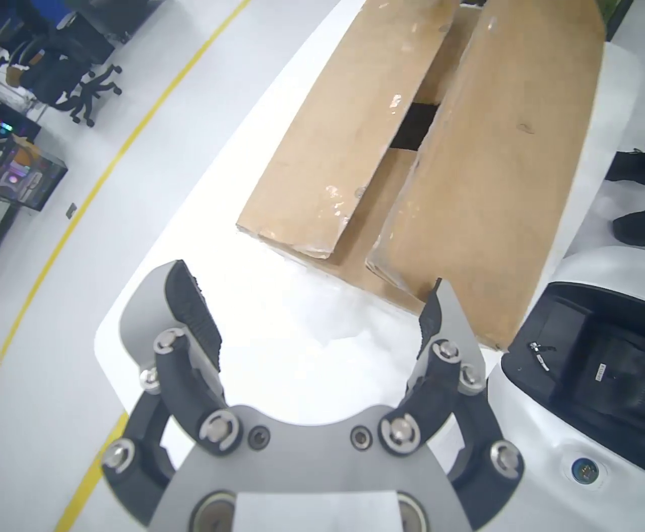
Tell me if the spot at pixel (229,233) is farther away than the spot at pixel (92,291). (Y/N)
N
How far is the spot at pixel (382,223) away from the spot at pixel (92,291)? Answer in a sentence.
I'd say 1.936 metres.
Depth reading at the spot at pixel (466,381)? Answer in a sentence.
The camera is 0.080 metres from the spot at pixel (466,381).
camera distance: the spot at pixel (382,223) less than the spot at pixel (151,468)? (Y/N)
N
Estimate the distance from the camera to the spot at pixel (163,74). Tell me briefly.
1.854 metres, roughly.
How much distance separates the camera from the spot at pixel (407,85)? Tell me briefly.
Somewhere near 0.215 metres.
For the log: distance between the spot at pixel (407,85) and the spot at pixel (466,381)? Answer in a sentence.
I'd say 0.251 metres.
